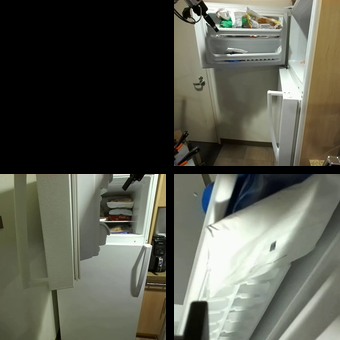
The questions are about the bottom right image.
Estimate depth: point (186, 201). The depth of point (186, 201) is 95.6 cm.
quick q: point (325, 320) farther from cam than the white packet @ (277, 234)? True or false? False
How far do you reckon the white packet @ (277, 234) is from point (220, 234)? distance from the white packet @ (277, 234) to point (220, 234) is roughly 6.9 cm
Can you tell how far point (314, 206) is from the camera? Point (314, 206) appears at a camera distance of 32.9 cm.
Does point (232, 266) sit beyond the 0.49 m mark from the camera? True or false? False
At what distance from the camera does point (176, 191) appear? From the lens, point (176, 191) is about 95.6 cm away.
